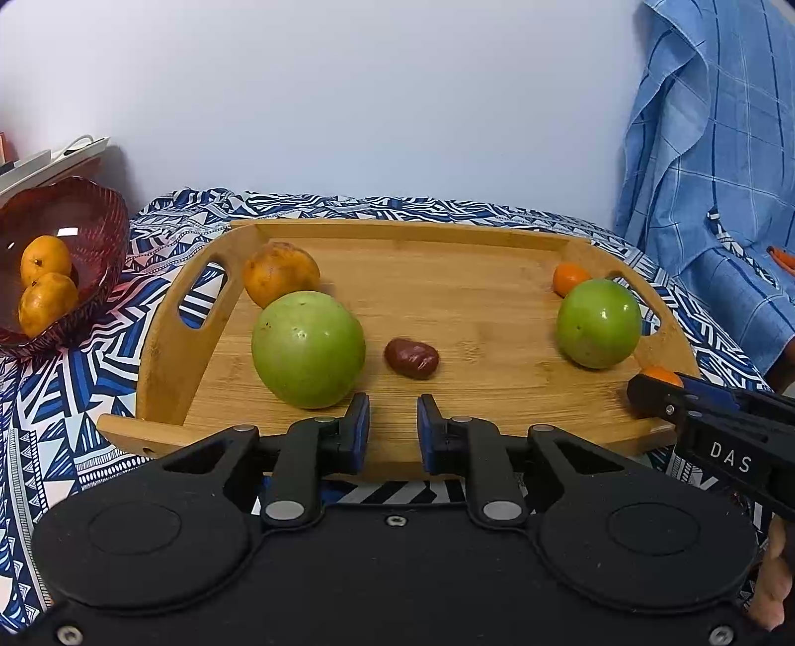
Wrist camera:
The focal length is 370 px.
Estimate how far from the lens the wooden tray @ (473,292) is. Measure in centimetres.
29.1 cm
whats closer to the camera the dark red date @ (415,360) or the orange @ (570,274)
the dark red date
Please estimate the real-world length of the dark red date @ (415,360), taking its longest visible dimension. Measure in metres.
0.031 m
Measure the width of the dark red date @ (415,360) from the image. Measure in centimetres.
2.0 cm
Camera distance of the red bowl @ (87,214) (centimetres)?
28.4 cm
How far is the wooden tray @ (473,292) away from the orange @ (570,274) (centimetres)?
8.6 cm
